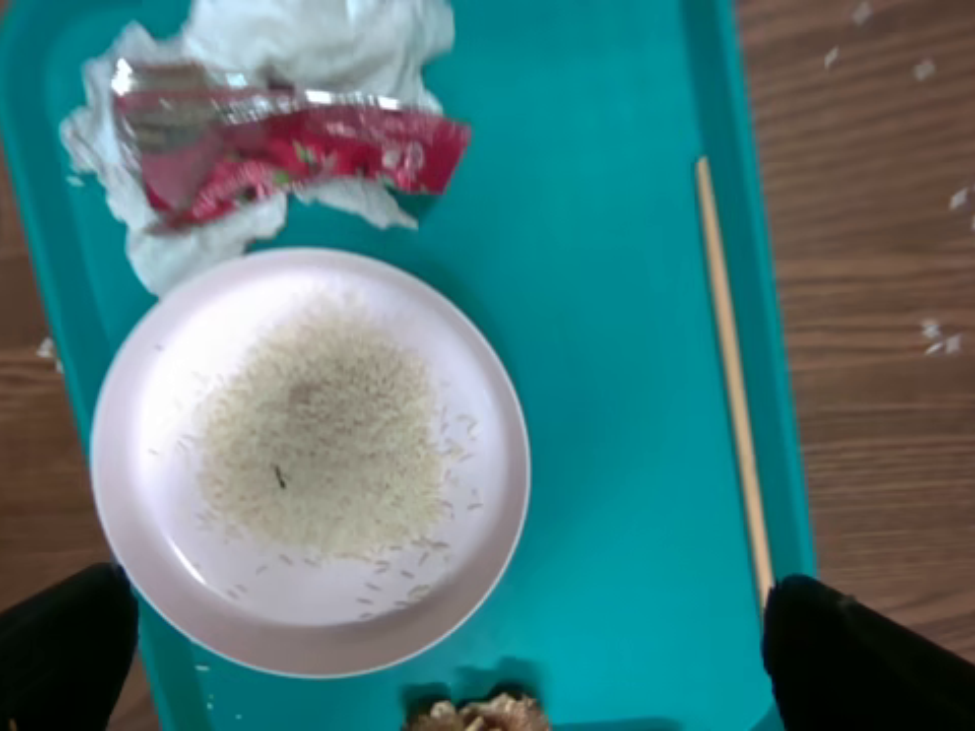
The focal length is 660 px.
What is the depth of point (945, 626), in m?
0.308
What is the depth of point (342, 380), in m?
0.281
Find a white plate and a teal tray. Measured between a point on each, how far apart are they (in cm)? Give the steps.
White plate: at (273, 610), depth ≈ 30.2 cm
Teal tray: at (594, 88), depth ≈ 27.7 cm
Offset in the image plane ≈ 26.9 cm
Depth offset = 30.2 - 27.7 = 2.5 cm
Straight-line distance = √(offset in the image plane² + depth offset²) = √(26.9² + 2.5²) = 27.0 cm
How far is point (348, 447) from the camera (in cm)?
27.8
